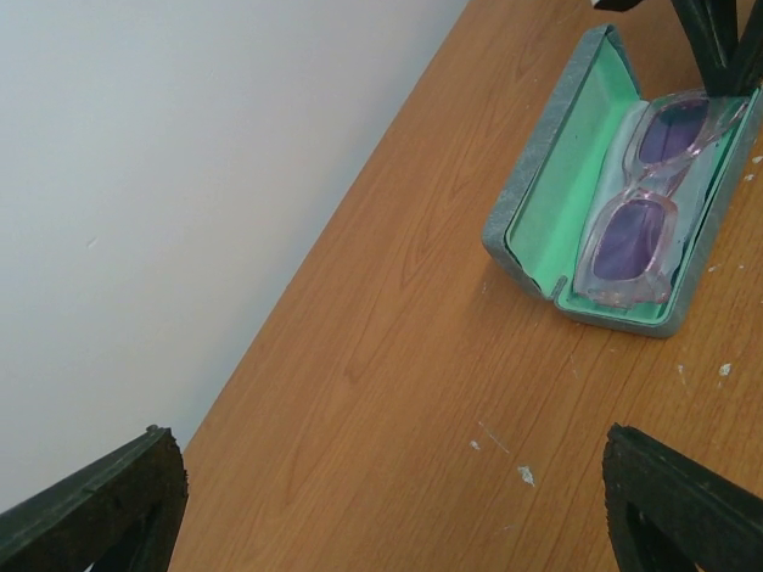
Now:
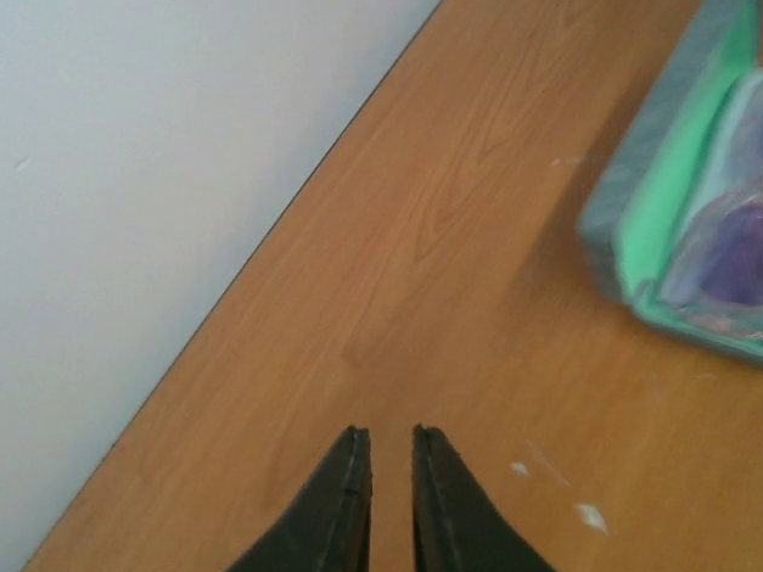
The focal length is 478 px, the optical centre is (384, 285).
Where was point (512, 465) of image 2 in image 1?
[468, 443]
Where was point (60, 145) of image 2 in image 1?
[118, 225]
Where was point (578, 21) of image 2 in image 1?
[527, 73]
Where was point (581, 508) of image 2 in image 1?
[518, 469]
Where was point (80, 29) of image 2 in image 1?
[131, 137]
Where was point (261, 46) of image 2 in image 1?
[272, 129]
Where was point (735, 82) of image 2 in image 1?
[625, 112]
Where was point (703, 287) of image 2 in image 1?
[598, 274]
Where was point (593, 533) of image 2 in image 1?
[526, 488]
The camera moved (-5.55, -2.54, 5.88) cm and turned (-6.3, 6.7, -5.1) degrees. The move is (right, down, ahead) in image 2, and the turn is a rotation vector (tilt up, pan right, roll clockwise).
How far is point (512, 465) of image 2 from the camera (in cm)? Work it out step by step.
Same point in image 1: (468, 443)
Lens distortion: small
Corrected for the turn = (468, 443) rotated by (6.3, -6.7, 5.1) degrees = (398, 389)
Parallax in x = 398 - 512 = -114 px
Pixels from centre = 398 - 384 = 14 px
Depth = (focal length * move right - pixels from centre * move ahead) / parallax = (478 * (-5.55) - 14 * 5.88) / (-114) = (-2652.9 - 82.32) / (-114) = -2735.22 / (-114) = 24.0 cm
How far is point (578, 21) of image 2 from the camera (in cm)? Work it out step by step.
Same point in image 1: (527, 73)
Lens distortion: small
Corrected for the turn = (527, 73) rotated by (6.3, -6.7, 5.1) degrees = (495, 26)
Parallax in x = 495 - 578 = -83 px
Pixels from centre = 495 - 384 = 111 px
Depth = (focal length * move right - pixels from centre * move ahead) / parallax = (478 * (-5.55) - 111 * 5.88) / (-83) = (-2652.9 - 652.68) / (-83) = -3305.58 / (-83) = 39.8 cm
